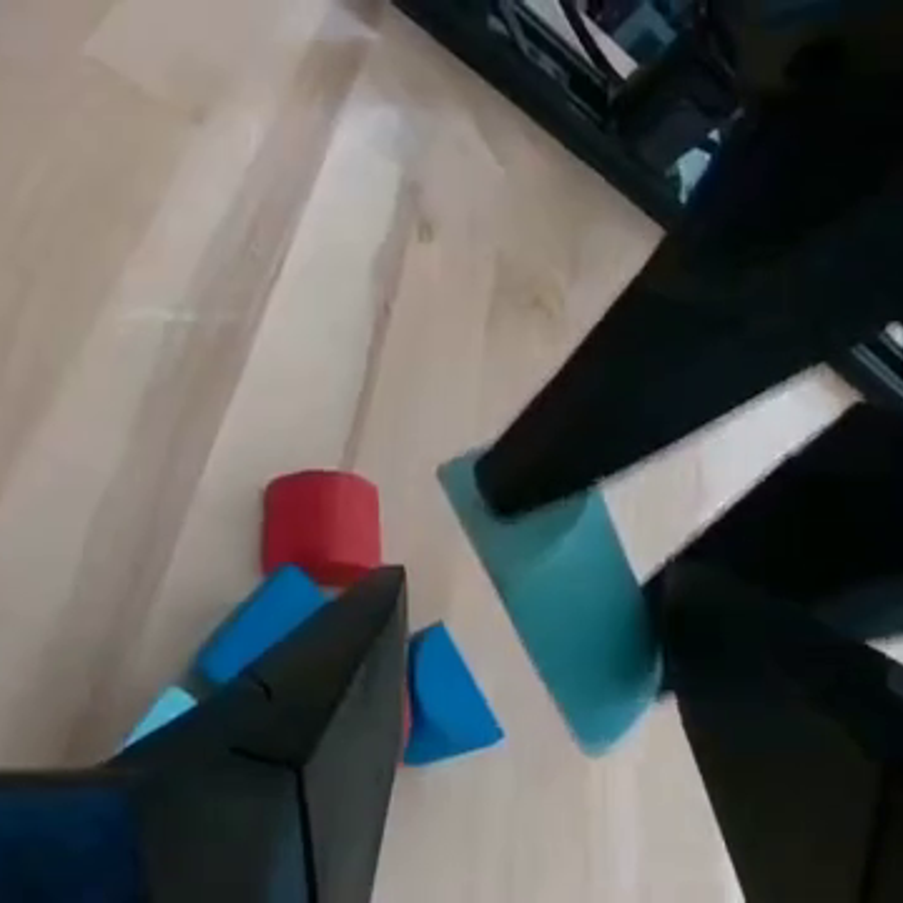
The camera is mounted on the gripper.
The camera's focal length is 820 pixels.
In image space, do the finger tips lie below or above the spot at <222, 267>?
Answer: Below.
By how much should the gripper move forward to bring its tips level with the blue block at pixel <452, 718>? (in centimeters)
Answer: 9.0
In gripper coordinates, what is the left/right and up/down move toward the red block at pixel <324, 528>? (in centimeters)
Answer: left by 4.7 and down by 4.9
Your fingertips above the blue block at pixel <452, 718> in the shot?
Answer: Yes.
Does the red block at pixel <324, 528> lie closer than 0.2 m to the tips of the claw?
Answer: Yes.
